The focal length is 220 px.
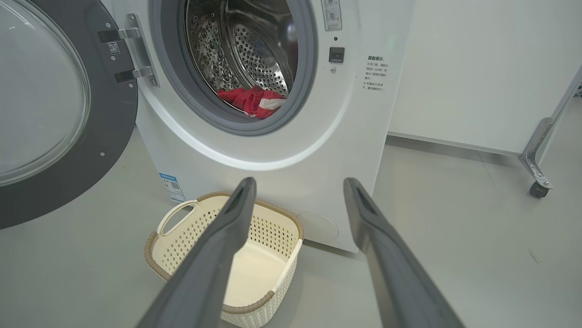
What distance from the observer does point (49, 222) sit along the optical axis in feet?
2.207

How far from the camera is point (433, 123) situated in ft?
2.876

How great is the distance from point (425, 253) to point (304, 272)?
0.333m

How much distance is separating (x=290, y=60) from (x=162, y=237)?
0.612 m

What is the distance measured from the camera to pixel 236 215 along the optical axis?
0.271 ft

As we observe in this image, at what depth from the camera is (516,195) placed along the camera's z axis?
76.3cm

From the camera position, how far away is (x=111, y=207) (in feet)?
2.387

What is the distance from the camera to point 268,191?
1.705 ft

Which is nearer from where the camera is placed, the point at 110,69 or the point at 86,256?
the point at 110,69

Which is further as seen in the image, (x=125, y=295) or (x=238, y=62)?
(x=238, y=62)

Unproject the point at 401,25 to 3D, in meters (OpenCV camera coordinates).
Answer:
(0.140, -0.192, 0.271)

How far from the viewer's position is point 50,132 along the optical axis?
34.3 centimetres

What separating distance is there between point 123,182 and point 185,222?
52.1cm

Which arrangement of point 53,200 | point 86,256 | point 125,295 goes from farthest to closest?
point 86,256 → point 125,295 → point 53,200

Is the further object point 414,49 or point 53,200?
point 414,49

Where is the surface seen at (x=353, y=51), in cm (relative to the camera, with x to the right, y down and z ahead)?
(9.1, -18.3, 31.5)

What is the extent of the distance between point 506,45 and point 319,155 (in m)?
0.776

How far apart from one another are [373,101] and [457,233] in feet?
1.795

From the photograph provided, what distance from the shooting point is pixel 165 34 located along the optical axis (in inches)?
16.29

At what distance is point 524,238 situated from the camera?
61.3cm

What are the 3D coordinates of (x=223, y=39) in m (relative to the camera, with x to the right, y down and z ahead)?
(-0.215, -0.451, 0.716)

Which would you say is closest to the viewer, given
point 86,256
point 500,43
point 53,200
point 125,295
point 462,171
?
point 53,200

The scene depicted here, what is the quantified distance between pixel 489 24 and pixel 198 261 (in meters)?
1.007
